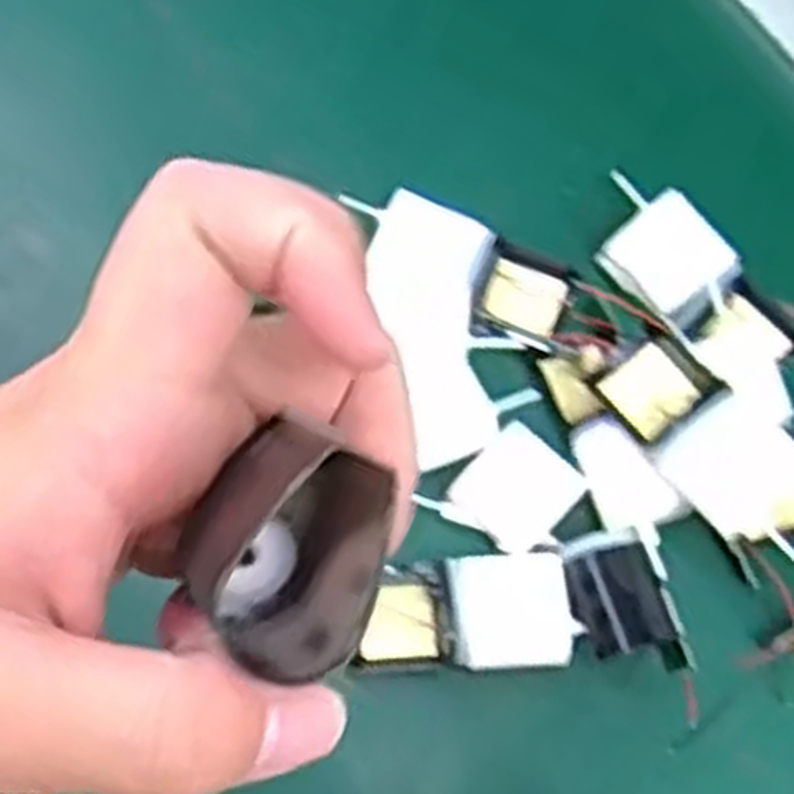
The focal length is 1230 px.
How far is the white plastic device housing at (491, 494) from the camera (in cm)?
43.5
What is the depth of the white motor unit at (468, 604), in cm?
42.7
